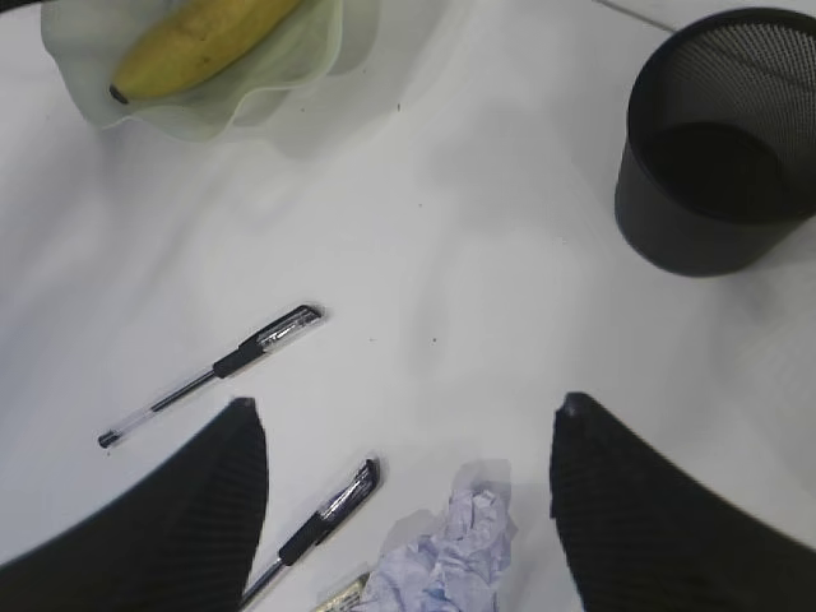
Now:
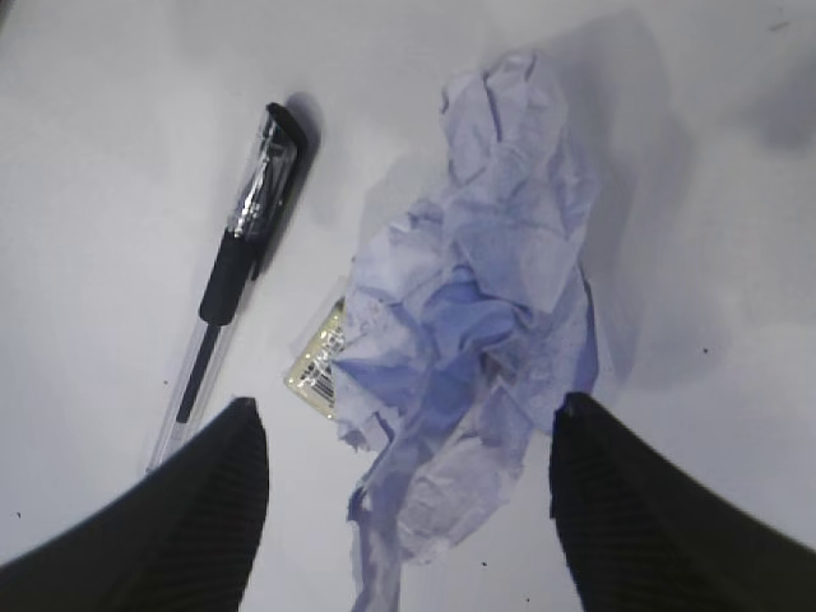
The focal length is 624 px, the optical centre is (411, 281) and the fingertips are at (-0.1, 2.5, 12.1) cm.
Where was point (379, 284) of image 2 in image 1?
[391, 575]
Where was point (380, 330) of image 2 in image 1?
[384, 600]
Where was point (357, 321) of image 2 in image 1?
[373, 591]
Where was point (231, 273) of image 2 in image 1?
[306, 533]
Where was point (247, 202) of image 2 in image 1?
[335, 502]
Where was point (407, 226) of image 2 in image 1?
[416, 549]
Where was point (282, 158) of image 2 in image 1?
[362, 487]
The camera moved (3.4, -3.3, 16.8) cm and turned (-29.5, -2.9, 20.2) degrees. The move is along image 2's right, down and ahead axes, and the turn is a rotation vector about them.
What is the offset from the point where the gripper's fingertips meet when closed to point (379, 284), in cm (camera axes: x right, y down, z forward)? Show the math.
In image 1: (391, 575)
Lens distortion: small
Without the rotation = (391, 575) rotated by (29.5, 2.9, -20.2) degrees = (463, 225)
Parallax in x = 463 - 379 = 84 px
Pixels from centre = 463 - 411 = 52 px
Depth = (focal length * move right - pixels from centre * move ahead) / parallax = (624 * 3.4 - 52 * 16.8) / 84 = (2121.6 - 873.6) / 84 = 1248 / 84 = 14.9 cm
Right of the camera = (x - centre x) * depth / focal length = (379 - 411) * 14.9 / 624 = -0.8 cm
Down from the camera = (y - centre y) * depth / focal length = (284 - 281) * 14.9 / 624 = 0.1 cm
From the fingertips = (right, down, depth) - fingertips = (-0.8, 0.1, 14.9) - (-0.1, 2.5, 12.1) = (-0.7, -2.4, 2.8) cm
Between the fingers? no
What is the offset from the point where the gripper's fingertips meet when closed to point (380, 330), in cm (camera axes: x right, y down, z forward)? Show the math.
In image 1: (384, 600)
Lens distortion: too large to triangulate
Depth by eye: about 15.2 cm
Right of the camera = (x - centre x) * depth / focal length = (380 - 411) * 15.2 / 624 = -0.8 cm
Down from the camera = (y - centre y) * depth / focal length = (330 - 281) * 15.2 / 624 = 1.2 cm
From the fingertips = (right, down, depth) - fingertips = (-0.8, 1.2, 15.2) - (-0.1, 2.5, 12.1) = (-0.7, -1.3, 3.1) cm
Between the fingers? no
